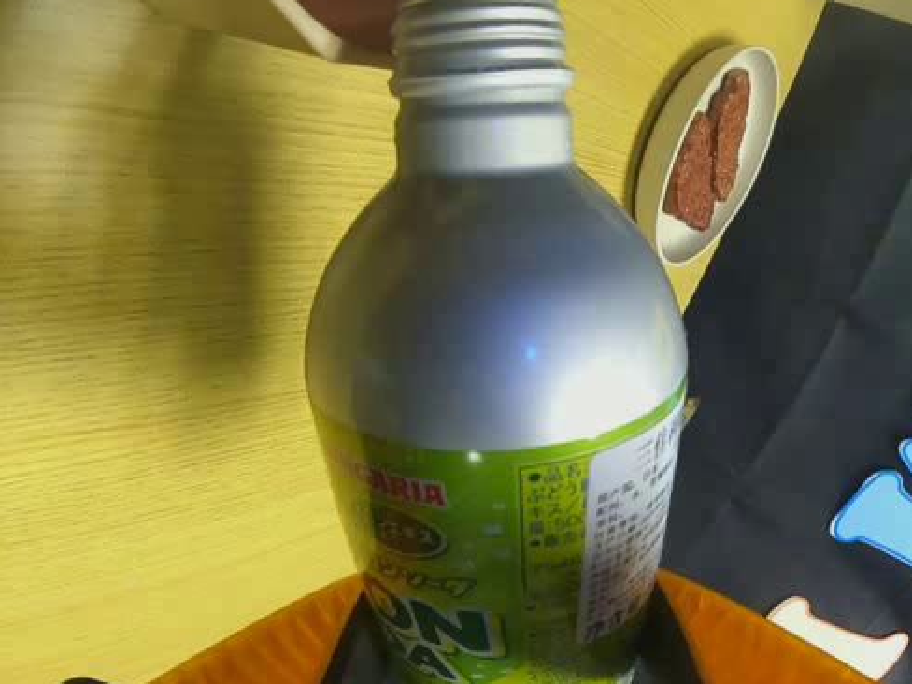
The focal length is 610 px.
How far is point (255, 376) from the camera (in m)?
0.267
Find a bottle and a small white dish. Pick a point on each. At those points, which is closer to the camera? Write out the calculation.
Bottle: pixel (494, 326), depth ~ 7.6 cm
Small white dish: pixel (684, 242), depth ~ 50.0 cm
Depths: 7.6 < 50.0
Closer: bottle
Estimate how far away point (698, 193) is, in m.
0.462
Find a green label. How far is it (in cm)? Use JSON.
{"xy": [501, 535], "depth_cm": 8.6}
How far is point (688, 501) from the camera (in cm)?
79.5
